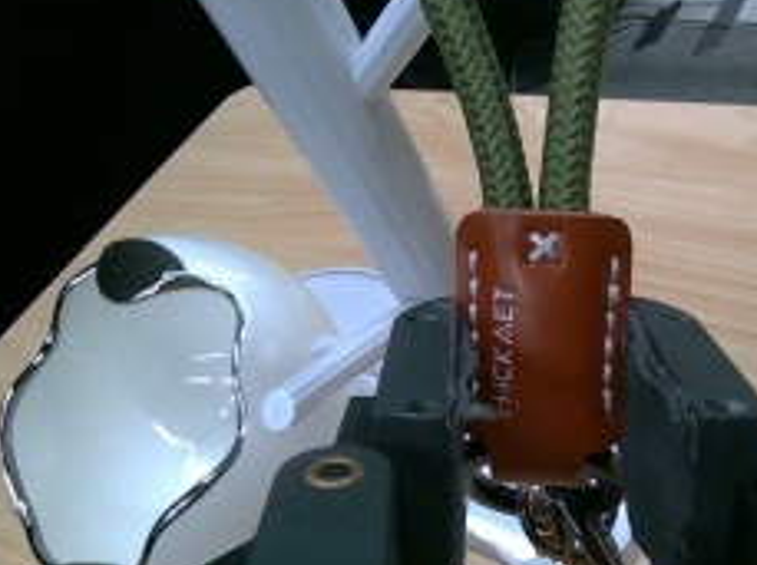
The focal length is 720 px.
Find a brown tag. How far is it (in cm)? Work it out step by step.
Position in the image: (543, 259)
Endpoints: (543, 213), (543, 484)
Span in pixels = 484 − 213 = 271 px
Physical span ≈ 3.4 cm
Depth = focal length × physical span / span in pixels = 720 × 3.4 / 271 = 9.0 cm
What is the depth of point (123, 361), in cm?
30.4
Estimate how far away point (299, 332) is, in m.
0.24
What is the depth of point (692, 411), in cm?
7.4
